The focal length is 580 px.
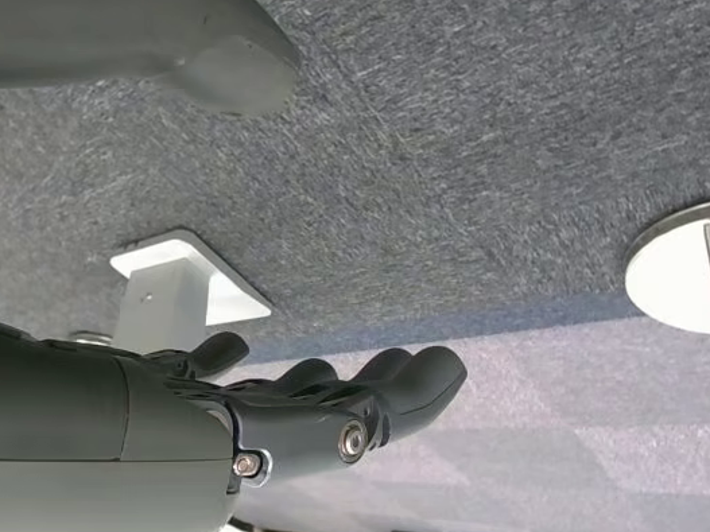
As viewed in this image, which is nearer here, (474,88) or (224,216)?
(474,88)

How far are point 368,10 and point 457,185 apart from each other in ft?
1.203

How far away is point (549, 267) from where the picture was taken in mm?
1209

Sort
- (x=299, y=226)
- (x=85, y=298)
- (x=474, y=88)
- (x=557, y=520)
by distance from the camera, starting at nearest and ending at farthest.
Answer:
(x=474, y=88) → (x=299, y=226) → (x=85, y=298) → (x=557, y=520)

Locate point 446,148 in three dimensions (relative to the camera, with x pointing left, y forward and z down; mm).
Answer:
(-151, 993, -197)

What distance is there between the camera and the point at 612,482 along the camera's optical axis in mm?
2180

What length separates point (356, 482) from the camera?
2.830 metres

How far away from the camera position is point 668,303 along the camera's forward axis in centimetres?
113.9

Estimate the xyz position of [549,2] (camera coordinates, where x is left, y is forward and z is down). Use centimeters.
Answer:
(-24.7, 76.7, -33.9)

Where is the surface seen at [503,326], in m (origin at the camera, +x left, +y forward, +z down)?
(-0.352, 1.429, 0.146)

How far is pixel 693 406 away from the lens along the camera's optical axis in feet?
5.228

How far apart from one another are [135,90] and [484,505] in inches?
97.15

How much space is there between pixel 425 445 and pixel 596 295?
46.06 inches

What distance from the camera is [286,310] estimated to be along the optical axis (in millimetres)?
1562

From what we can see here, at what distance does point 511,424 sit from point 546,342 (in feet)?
1.850

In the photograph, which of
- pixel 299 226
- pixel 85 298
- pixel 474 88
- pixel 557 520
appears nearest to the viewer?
pixel 474 88

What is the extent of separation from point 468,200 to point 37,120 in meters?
0.854

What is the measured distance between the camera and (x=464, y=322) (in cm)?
144.7

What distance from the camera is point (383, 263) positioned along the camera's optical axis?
4.263 feet

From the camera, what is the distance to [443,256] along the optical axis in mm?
1235

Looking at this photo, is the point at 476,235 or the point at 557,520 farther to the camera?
the point at 557,520

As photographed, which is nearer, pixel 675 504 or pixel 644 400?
pixel 644 400

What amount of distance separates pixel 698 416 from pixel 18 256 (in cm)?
193.0
